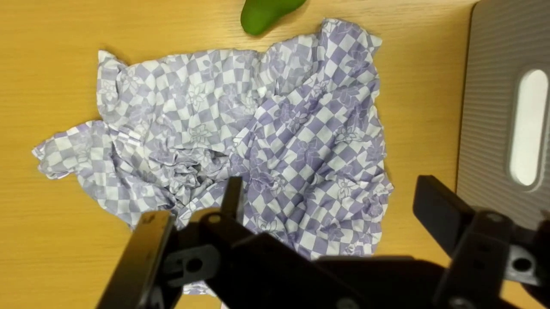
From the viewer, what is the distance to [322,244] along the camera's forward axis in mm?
331

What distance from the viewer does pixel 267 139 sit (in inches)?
14.51

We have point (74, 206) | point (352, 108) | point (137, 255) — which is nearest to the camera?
point (137, 255)

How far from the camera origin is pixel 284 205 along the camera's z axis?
0.348 m

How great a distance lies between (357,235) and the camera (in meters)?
0.351

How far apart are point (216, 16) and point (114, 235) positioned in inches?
11.92

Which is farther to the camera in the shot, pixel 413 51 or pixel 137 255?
pixel 413 51

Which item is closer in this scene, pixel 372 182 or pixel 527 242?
pixel 527 242

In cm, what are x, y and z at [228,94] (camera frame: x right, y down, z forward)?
(-5.3, -6.9, 35.4)

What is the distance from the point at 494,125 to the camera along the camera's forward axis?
313mm

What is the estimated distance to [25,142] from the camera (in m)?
0.386

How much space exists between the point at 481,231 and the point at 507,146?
0.789 ft

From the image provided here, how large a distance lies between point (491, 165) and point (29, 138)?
523 mm

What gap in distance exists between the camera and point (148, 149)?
0.364 metres

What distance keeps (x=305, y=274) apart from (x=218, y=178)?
30.0cm

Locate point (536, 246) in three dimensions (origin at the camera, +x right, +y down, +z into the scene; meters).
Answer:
(0.091, 0.032, 0.110)

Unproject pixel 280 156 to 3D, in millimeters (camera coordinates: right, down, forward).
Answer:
(5, 1, 371)

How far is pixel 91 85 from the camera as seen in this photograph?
0.374 metres

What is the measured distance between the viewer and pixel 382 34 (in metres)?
0.365

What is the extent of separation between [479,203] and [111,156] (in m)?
0.422

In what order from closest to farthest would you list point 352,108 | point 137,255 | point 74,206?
point 137,255 → point 352,108 → point 74,206

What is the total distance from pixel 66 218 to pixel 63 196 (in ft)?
0.096
